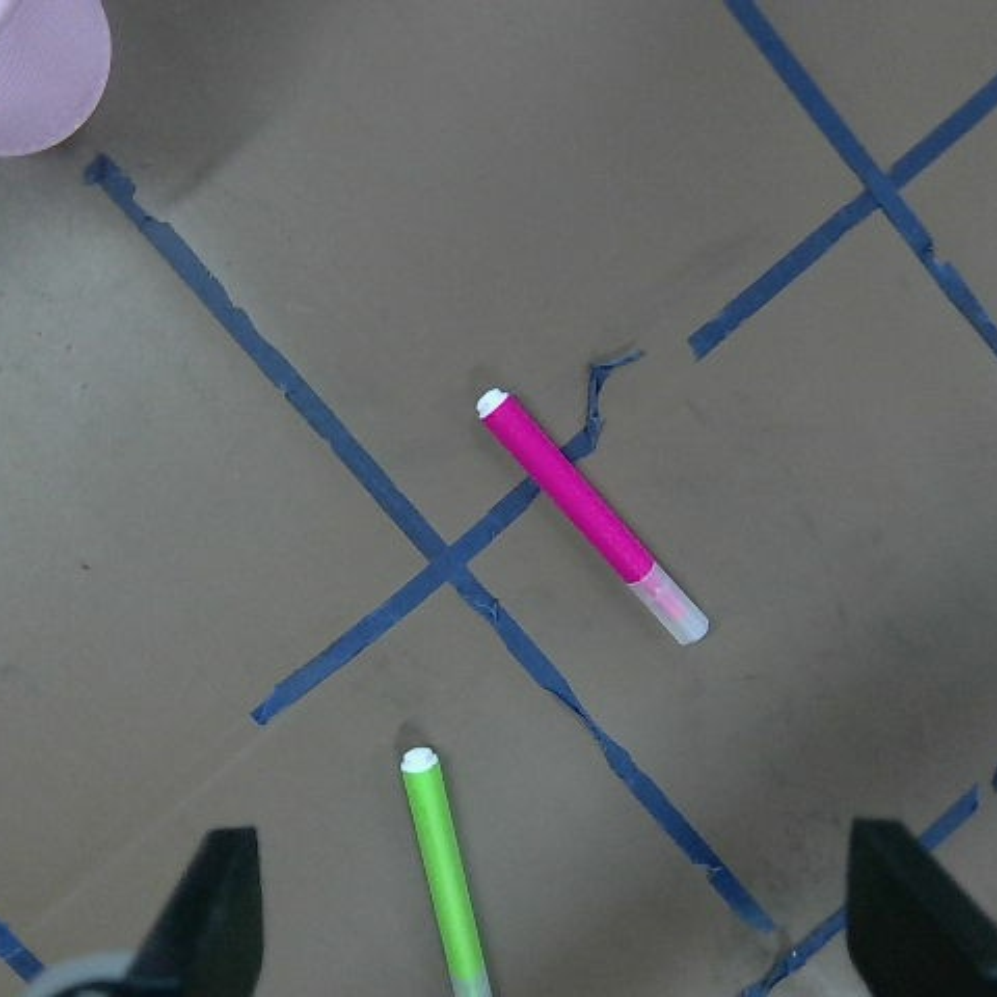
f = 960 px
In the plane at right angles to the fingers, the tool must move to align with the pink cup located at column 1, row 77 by 16.2 cm left and 17.7 cm up.
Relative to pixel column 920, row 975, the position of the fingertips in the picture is higher.
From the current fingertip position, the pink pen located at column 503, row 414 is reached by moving 0.2 cm left, 7.1 cm up and 23.1 cm forward.
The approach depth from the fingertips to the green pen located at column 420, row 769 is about 22.6 cm.
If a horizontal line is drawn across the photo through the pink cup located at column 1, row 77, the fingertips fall below it.
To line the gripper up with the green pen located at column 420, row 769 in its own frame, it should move 3.6 cm left and 7.3 cm down.
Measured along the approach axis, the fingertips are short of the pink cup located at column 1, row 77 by 15.7 cm.
